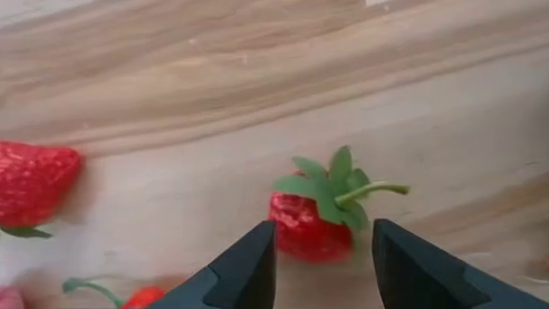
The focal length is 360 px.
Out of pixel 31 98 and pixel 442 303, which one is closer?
pixel 442 303

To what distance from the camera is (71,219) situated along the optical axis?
0.150 m

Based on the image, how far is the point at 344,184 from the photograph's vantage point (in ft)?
0.421

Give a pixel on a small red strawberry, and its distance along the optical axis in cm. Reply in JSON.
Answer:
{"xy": [315, 222], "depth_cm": 12.2}

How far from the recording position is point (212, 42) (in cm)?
14.1

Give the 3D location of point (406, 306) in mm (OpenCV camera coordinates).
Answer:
(30, 34, 77)

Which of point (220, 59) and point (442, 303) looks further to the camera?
point (220, 59)

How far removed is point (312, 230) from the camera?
122 millimetres

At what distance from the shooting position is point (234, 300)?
6.1 cm

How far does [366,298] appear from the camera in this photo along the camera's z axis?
13.1 cm

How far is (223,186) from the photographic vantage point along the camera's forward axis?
140 mm

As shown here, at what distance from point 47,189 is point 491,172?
0.160m

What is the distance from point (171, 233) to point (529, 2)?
0.155 meters

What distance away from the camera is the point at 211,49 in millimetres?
141

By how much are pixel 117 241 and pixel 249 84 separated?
0.269 ft

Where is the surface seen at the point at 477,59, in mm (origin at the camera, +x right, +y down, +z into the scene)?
(72, -33, 125)

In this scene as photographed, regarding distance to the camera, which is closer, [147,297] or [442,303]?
[442,303]

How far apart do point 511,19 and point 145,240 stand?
15.8 cm
